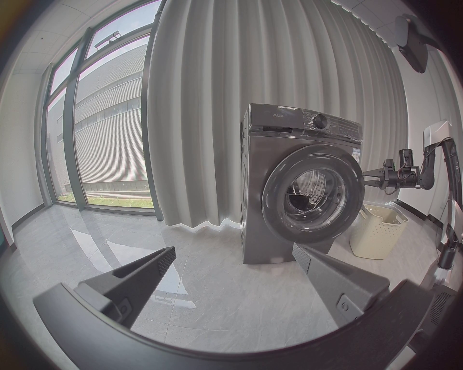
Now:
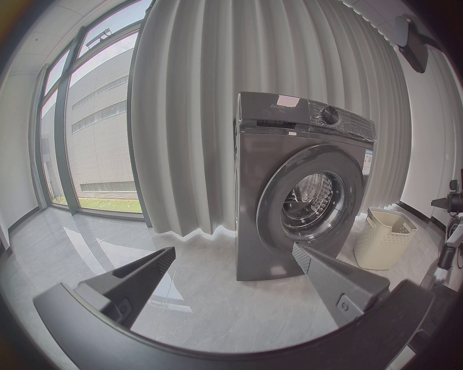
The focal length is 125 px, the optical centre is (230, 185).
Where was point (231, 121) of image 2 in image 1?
[238, 123]
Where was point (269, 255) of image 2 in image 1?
[272, 238]
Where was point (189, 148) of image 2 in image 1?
[201, 147]
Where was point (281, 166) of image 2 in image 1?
[281, 162]
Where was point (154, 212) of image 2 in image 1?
[166, 206]
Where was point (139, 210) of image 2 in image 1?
[150, 205]
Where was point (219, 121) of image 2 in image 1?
[227, 124]
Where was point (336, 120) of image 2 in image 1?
[325, 125]
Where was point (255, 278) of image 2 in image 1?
[260, 262]
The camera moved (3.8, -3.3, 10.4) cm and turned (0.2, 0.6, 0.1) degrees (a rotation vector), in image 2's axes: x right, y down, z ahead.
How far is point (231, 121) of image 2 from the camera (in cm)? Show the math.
In image 1: (238, 123)
Lens distortion: small
With the camera's turn undone = (238, 123) rotated by (-0.2, -0.6, -0.1) degrees = (237, 124)
Parallax in x = 237 − 231 = 6 px, too small to triangulate
Estimated depth ≈ 67.3 cm
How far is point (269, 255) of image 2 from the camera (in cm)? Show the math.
In image 1: (272, 238)
Lens distortion: too large to triangulate
Estimated depth ≈ 49.3 cm
